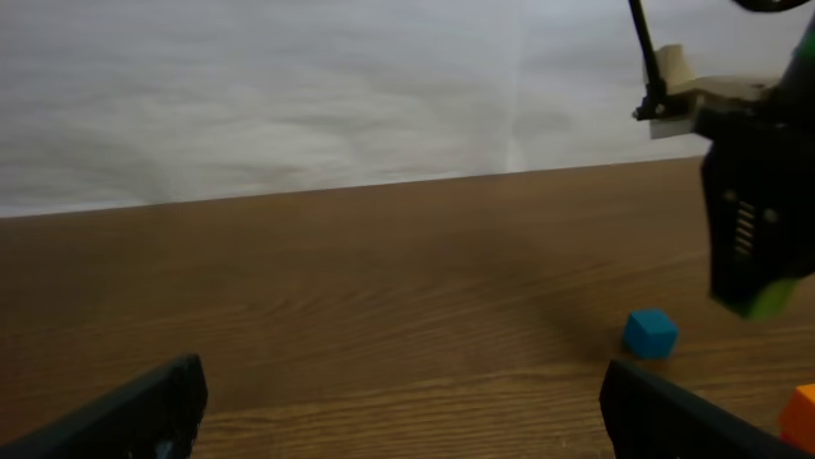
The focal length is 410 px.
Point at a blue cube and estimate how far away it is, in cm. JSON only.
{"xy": [652, 330], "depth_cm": 31.3}
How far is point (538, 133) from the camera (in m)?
0.64
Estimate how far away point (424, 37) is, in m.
0.55
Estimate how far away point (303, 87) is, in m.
0.56
